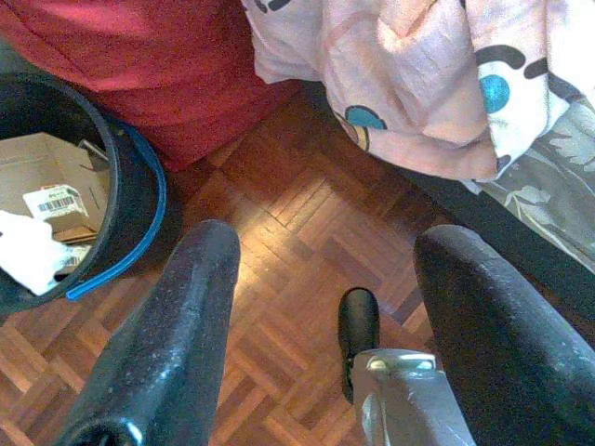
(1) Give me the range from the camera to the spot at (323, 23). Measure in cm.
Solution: 33.0 centimeters
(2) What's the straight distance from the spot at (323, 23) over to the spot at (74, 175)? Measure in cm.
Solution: 37.8 centimeters
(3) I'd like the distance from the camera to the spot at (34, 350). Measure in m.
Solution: 0.690 meters
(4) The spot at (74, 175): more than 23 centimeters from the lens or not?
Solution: yes
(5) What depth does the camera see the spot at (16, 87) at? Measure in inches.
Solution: 16.7 inches
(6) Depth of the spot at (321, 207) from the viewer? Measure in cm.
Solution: 66.5 centimeters
